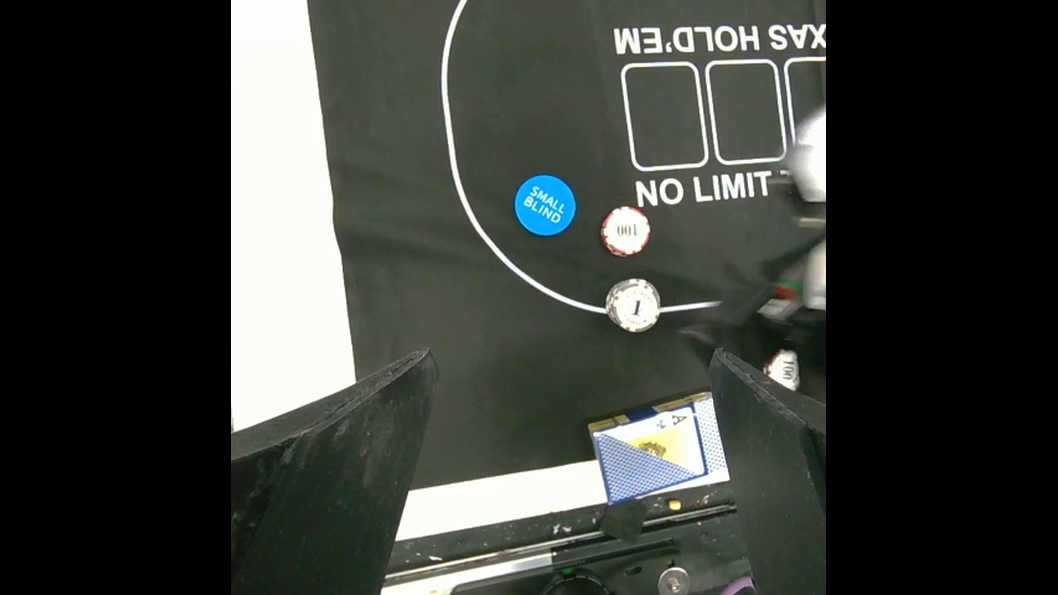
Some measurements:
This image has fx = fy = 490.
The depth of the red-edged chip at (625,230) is 412 millimetres.
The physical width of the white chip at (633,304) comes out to 45 millimetres.
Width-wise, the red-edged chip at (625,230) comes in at 44 millimetres.
